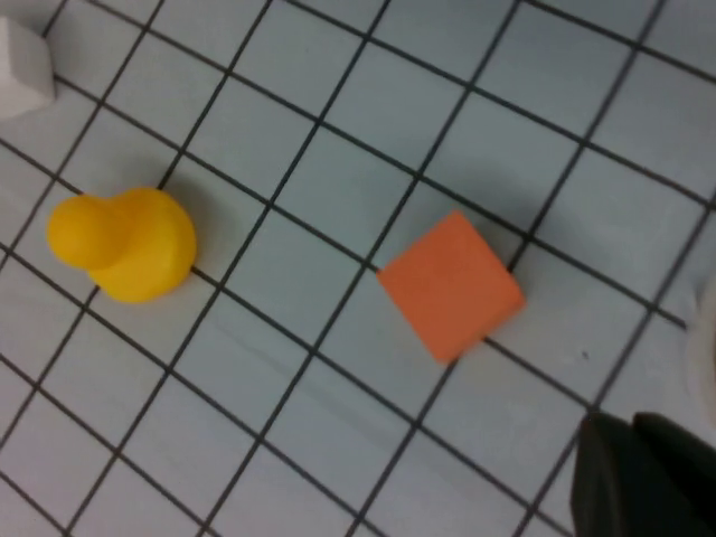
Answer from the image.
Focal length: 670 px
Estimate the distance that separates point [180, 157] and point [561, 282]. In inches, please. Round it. around 7in
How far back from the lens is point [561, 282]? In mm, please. around 252mm
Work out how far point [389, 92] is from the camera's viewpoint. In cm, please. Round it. around 28cm
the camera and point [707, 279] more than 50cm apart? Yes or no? no
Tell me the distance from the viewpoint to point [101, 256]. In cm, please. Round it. around 26cm
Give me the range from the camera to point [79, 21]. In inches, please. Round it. around 13in
